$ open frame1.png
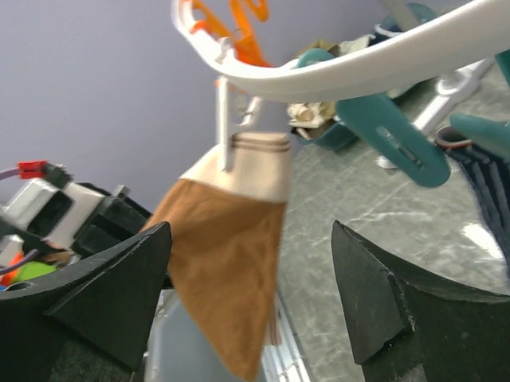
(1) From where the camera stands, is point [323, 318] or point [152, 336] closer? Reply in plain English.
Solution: That would be point [323, 318].
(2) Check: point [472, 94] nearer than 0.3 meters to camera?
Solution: No
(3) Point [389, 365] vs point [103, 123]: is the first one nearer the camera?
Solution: Yes
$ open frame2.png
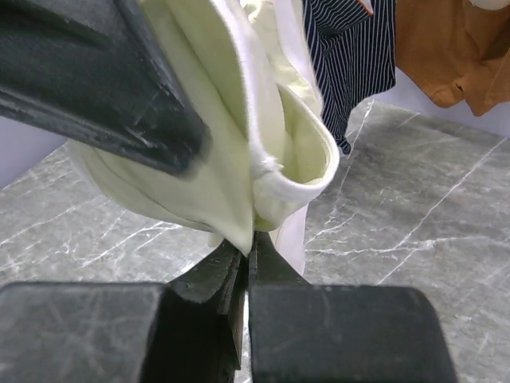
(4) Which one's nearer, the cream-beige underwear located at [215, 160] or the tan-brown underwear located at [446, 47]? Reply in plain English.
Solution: The nearer one is the cream-beige underwear.
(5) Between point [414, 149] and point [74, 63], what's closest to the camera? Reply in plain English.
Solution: Looks like point [74, 63].
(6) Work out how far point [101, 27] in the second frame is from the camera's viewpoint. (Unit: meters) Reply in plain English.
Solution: 0.062 meters.
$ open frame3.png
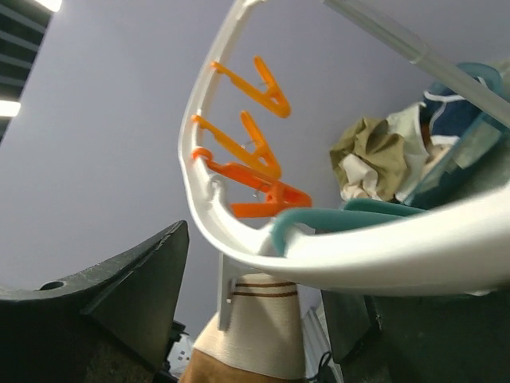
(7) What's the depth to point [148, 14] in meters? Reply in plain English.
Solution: 0.673 meters, roughly.
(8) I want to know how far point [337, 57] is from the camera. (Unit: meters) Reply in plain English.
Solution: Roughly 0.728 meters from the viewpoint.
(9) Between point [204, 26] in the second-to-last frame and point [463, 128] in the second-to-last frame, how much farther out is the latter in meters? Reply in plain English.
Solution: Depth difference is 0.471 meters.
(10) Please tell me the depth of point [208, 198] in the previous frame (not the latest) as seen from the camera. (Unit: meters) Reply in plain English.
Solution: Maybe 0.114 meters.
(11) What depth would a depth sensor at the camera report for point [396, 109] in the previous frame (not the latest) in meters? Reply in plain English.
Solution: Maybe 0.628 meters.
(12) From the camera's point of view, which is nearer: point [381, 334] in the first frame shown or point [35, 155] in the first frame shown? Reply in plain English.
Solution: Point [381, 334] in the first frame shown is closer.
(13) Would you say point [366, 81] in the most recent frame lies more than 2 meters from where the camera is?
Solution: No
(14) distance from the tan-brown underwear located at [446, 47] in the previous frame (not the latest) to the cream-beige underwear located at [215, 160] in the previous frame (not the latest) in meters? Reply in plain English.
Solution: 0.549 meters or so.
